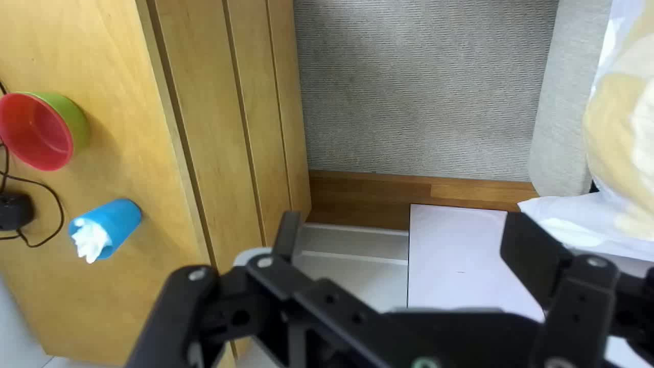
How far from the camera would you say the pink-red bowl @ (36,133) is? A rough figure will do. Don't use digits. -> Sixty centimetres
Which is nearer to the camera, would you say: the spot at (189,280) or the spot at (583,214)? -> The spot at (189,280)
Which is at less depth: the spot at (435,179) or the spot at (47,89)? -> The spot at (47,89)
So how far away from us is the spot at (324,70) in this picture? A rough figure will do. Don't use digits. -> One hundred twenty-four centimetres
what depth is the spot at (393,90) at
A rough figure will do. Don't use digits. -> One hundred twenty-two centimetres
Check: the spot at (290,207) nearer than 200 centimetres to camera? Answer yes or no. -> Yes
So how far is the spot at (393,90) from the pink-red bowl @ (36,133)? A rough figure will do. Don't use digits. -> Ninety-five centimetres
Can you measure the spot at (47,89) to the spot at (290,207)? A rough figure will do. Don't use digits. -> Seventy-one centimetres
